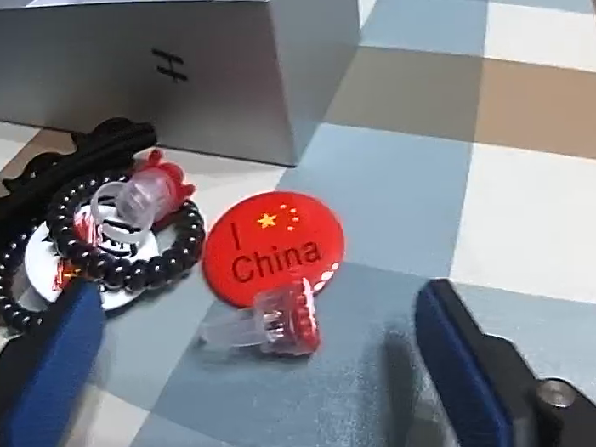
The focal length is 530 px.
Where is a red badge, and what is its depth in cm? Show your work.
Location: (269, 240)
Endpoints: (202, 263), (341, 229)
Apparent size = √((341 - 202)² + (263 - 229)²) = 143 px
Physical size ≈ 4.3 cm
Depth = focal length × physical size / apparent size = 530 × 4.3 / 143 = 15.9 cm
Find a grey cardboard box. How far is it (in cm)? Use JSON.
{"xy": [103, 25], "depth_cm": 17.9}
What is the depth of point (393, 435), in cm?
10.8
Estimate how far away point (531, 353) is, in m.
0.115
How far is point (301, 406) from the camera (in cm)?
11.8
